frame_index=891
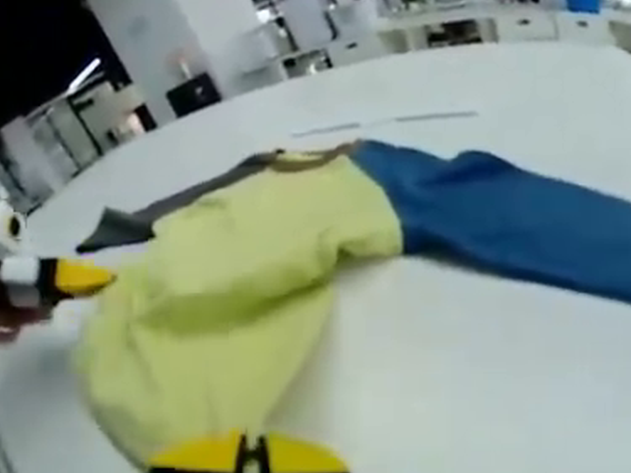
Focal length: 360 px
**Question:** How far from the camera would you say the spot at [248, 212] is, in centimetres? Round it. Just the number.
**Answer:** 35

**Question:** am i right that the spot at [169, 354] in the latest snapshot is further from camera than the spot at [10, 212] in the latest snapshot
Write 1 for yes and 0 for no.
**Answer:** 0

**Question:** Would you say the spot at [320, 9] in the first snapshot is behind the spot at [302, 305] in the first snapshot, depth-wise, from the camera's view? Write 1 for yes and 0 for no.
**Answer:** 1

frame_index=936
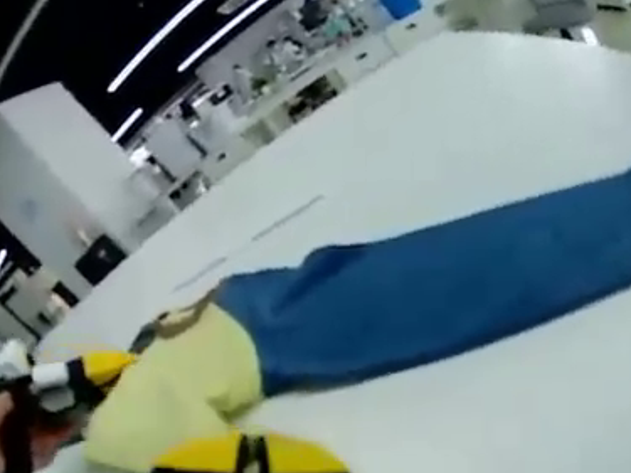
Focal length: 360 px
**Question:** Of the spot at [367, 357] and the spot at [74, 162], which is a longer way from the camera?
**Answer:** spot at [74, 162]

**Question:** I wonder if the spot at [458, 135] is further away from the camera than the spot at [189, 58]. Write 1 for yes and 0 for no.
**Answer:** 0

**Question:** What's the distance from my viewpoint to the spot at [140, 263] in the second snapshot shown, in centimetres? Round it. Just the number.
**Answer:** 92

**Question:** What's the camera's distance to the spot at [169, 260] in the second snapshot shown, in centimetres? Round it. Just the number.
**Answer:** 73

